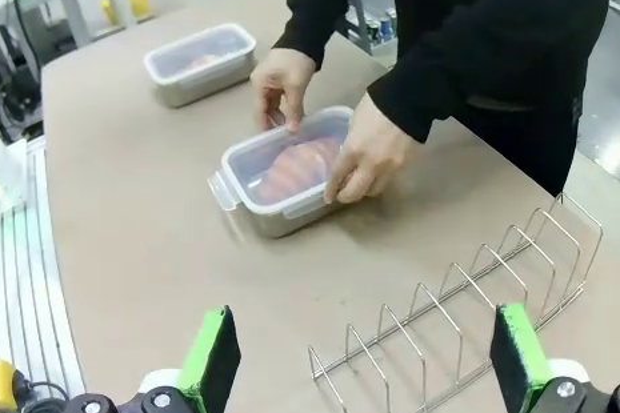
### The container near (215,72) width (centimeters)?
That'd be about 18.6 cm.

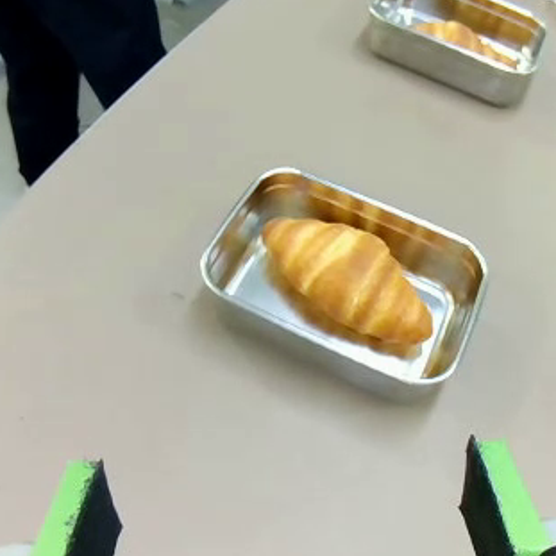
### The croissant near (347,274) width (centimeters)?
That'd be about 6.8 cm.

